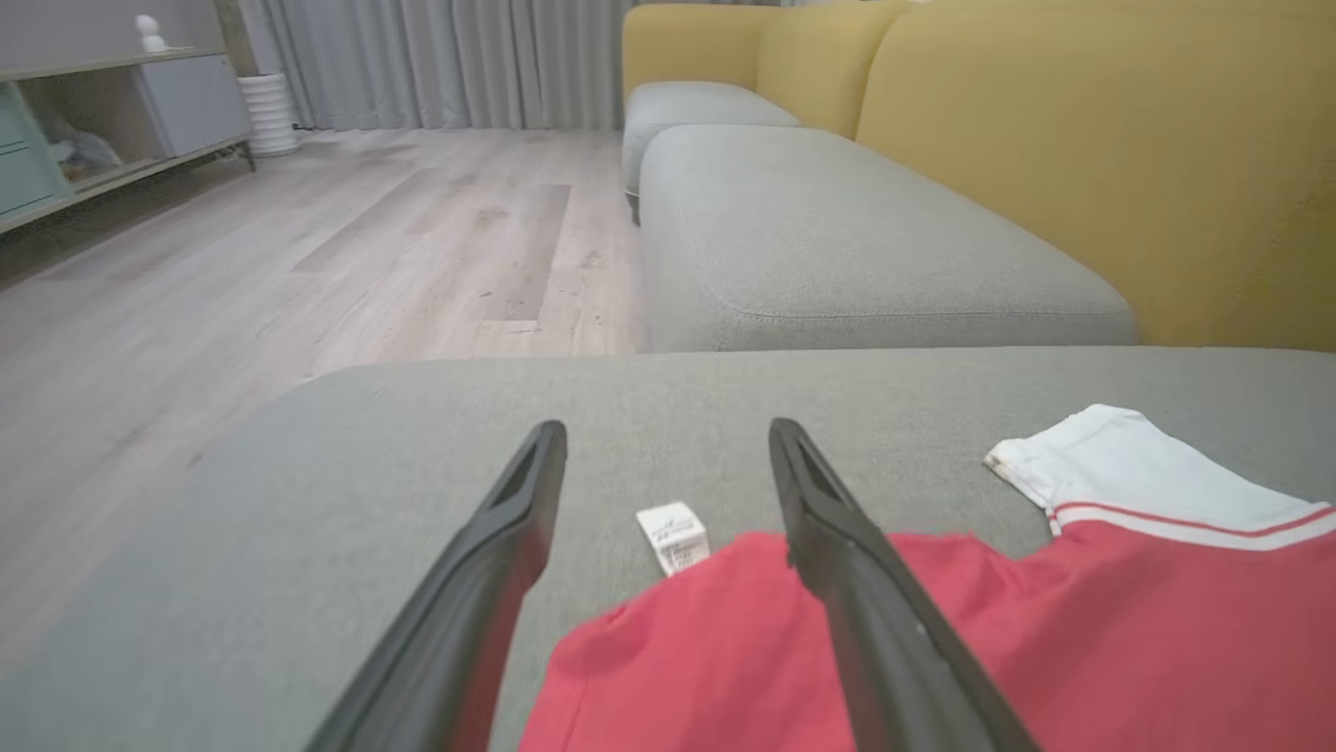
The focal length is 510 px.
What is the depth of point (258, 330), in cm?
113.2
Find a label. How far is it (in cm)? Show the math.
Location: (673, 535)
Endpoints: (651, 545), (699, 521)
Size in pixels = √((699 − 651)² + (545 − 521)²) = 54 px
Actual size ≈ 2.6 cm
Depth = focal length × actual size / size in pixels = 510 × 2.6 / 54 = 24.6 cm
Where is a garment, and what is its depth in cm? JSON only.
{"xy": [1097, 637], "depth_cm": 19.9}
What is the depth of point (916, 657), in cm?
6.0
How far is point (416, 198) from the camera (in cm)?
193.1
